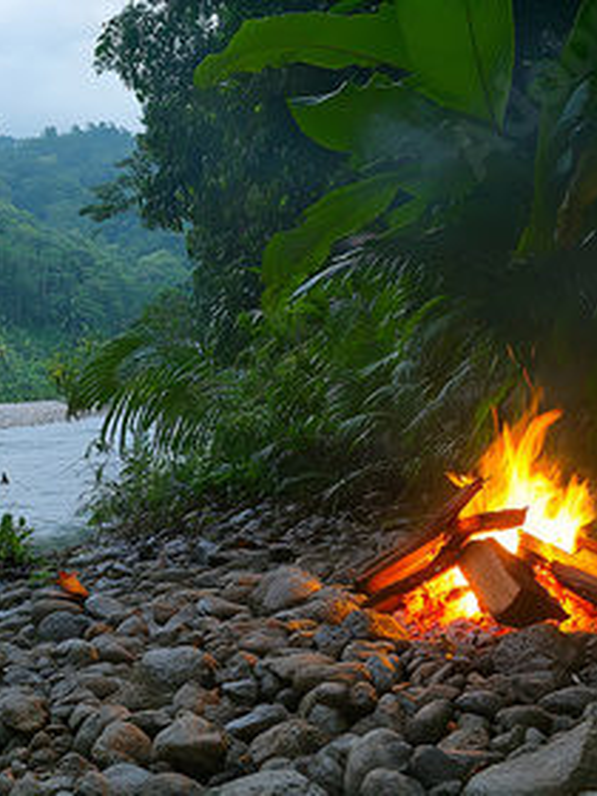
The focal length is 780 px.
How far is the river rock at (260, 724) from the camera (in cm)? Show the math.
Opposite edges: (230, 736), (282, 706)
Real size: about 11.8 cm
Size in the image = sqrt((282 - 230)^2 + (736 - 706)^2) = 60 px
Depth = focal length * real size / size in the image = 780 * 11.8 / 60 = 153.4 cm
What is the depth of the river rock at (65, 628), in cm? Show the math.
Opposite edges: (35, 631), (89, 622)
Real size: about 16.2 cm
Size in the image = sqrt((89 - 35)^2 + (631 - 622)^2) = 55 px
Depth = focal length * real size / size in the image = 780 * 16.2 / 55 = 229.7 cm
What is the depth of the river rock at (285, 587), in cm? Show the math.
Opposite edges: (249, 605), (317, 577)
Real size: about 21.3 cm
Size in the image = sqrt((317 - 249)^2 + (605 - 577)^2) = 74 px
Depth = focal length * real size / size in the image = 780 * 21.3 / 74 = 224.5 cm
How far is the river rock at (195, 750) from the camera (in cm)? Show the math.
Opposite edges: (155, 736), (225, 766)
Real size: about 13.9 cm
Size in the image = sqrt((225 - 155)^2 + (766 - 736)^2) = 76 px
Depth = focal length * real size / size in the image = 780 * 13.9 / 76 = 142.7 cm
